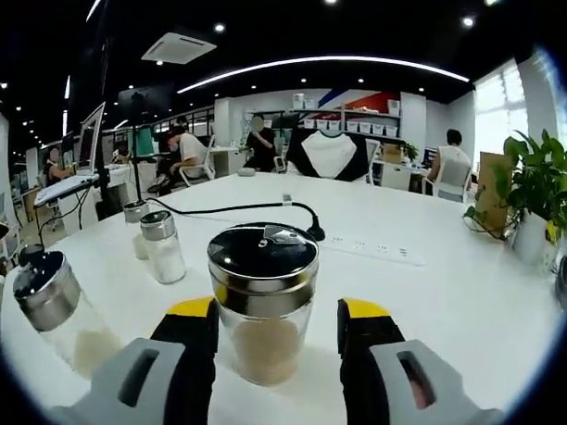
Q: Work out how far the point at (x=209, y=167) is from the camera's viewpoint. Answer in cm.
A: 207.0 centimetres
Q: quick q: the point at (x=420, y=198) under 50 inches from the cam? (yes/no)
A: yes
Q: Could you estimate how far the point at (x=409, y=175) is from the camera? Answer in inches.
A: 81.6 inches
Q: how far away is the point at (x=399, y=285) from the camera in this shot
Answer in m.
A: 0.217 metres
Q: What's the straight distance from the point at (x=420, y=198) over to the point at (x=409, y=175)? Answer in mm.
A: 1803 millimetres
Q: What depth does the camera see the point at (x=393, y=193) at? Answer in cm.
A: 69.1 centimetres
